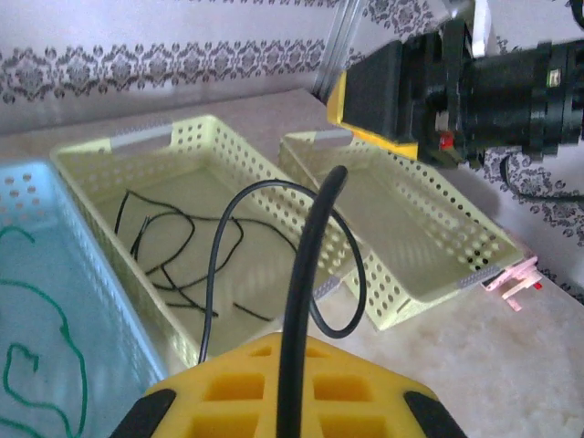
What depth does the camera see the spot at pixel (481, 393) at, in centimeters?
38.5 cm

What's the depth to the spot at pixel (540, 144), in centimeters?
19.8 cm

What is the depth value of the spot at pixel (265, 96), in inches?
29.0 in

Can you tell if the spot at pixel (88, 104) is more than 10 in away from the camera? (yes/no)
yes

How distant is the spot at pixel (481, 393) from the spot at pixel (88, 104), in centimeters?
64.6 cm

